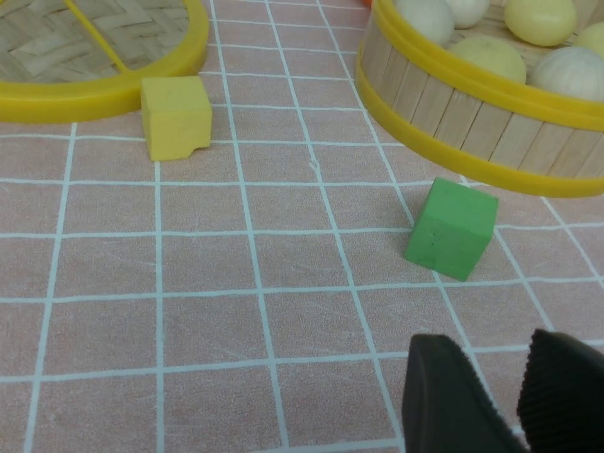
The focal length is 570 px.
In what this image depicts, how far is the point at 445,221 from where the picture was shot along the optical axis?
11.92 inches

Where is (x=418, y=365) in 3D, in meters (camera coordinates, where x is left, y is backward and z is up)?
(-0.021, -0.104, -0.025)

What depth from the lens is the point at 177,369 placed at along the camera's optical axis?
252mm

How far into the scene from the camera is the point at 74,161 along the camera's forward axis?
1.100 feet

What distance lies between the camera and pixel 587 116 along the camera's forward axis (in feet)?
1.144

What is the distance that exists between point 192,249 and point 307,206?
0.266 feet

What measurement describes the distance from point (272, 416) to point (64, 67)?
0.871 ft

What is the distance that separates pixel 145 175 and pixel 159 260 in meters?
0.069

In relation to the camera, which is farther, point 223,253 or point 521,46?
point 521,46

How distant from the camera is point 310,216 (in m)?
0.346

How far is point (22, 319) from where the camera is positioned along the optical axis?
0.251 metres

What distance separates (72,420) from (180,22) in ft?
1.027

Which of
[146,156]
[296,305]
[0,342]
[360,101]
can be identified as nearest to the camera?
[0,342]

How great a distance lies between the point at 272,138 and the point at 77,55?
0.142m

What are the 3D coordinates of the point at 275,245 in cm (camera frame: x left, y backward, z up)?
(1.5, -32.3, -1.1)

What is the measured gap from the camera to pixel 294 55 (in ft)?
1.562

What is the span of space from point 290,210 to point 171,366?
0.424ft

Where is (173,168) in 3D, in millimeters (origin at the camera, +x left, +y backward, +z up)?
(80, -351, 36)

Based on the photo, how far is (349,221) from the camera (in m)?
0.349

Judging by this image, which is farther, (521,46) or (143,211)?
(521,46)

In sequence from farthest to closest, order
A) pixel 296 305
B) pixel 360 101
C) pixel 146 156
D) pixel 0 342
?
pixel 360 101, pixel 146 156, pixel 296 305, pixel 0 342

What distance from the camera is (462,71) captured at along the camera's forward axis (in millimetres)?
356
